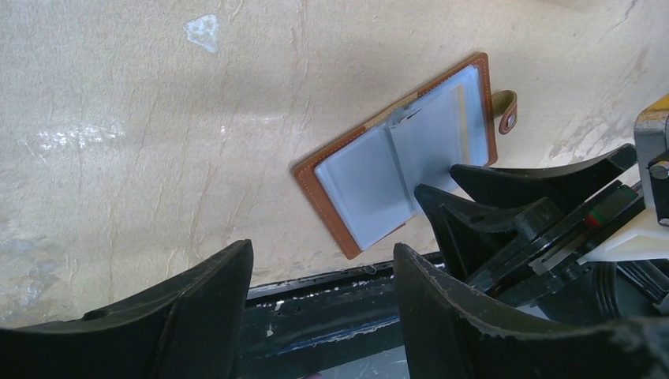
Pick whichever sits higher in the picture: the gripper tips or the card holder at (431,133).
the card holder at (431,133)
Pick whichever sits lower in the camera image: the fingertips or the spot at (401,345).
the spot at (401,345)
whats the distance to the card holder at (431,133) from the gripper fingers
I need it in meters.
approx. 0.14 meters
